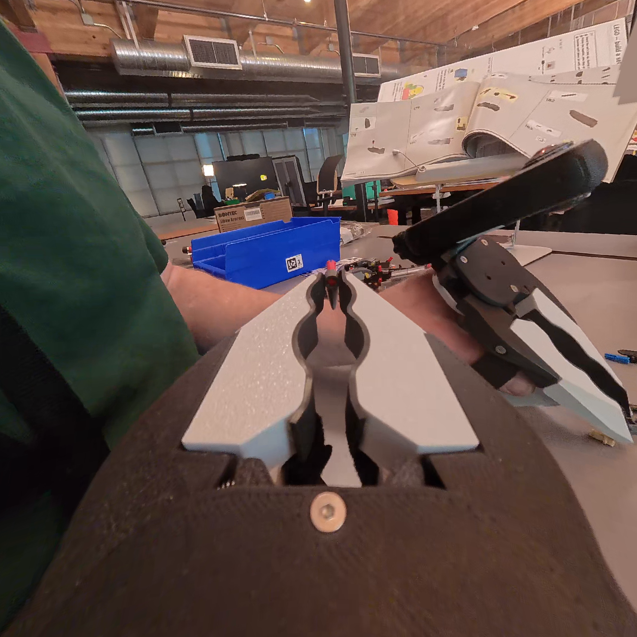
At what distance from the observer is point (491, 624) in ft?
0.131

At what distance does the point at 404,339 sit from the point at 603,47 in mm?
757

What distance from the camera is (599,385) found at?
0.199 meters

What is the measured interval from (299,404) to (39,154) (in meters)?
0.197

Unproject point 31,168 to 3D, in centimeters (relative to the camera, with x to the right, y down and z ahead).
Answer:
(-13.7, -7.3, 14.7)

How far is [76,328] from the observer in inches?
6.32

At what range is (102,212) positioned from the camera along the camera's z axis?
7.13 inches

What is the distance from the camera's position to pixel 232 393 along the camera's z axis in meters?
0.077

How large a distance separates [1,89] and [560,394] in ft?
1.123

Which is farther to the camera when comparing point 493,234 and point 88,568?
point 493,234

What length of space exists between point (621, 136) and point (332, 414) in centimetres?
58.1

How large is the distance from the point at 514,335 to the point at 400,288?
86mm

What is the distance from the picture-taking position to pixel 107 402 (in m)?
0.166

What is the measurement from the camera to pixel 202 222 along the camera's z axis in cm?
243.8

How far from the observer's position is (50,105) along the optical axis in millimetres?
184

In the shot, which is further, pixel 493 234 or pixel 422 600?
pixel 493 234

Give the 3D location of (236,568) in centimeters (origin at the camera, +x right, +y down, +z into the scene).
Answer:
(-1.2, 3.6, 4.6)

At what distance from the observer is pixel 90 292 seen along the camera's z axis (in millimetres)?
168

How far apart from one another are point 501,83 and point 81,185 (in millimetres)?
656

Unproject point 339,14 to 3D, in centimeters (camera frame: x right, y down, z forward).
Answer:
(8.2, -113.5, 106.2)

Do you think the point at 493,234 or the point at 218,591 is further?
the point at 493,234
